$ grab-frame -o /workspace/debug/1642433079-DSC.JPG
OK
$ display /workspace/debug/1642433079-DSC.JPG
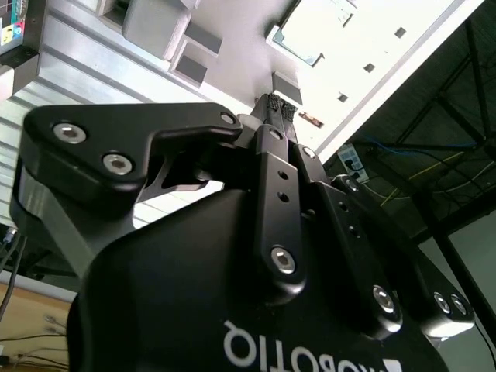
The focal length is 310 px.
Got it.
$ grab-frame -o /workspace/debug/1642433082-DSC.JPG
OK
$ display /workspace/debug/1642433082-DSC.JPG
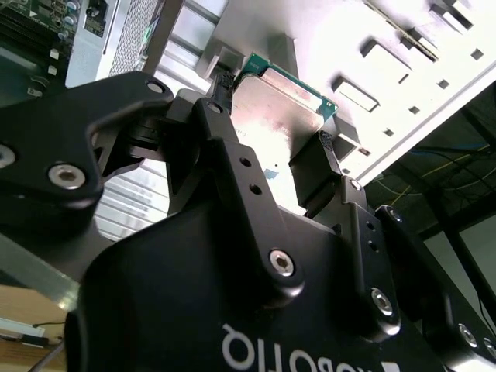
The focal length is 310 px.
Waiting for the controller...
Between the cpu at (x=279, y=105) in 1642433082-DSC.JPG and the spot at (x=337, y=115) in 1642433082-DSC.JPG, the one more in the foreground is the cpu at (x=279, y=105) in 1642433082-DSC.JPG.
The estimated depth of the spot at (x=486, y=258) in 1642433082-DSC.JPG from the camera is 47.8 inches.
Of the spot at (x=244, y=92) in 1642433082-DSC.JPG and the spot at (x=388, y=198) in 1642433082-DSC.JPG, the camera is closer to the spot at (x=244, y=92) in 1642433082-DSC.JPG.
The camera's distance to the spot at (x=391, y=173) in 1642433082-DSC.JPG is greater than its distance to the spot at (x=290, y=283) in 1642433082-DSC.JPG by 56.4 inches.
